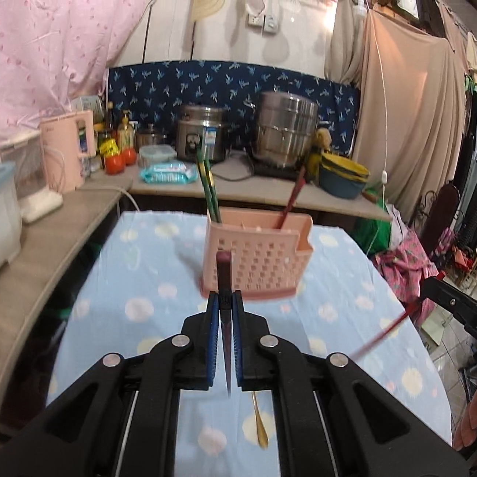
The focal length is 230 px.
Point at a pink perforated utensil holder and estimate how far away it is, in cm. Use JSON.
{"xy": [270, 259], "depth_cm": 35.2}
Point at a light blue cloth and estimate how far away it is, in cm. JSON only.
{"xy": [137, 295], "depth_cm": 36.2}
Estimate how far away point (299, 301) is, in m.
0.402
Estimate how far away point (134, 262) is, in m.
0.428
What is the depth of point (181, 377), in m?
0.065
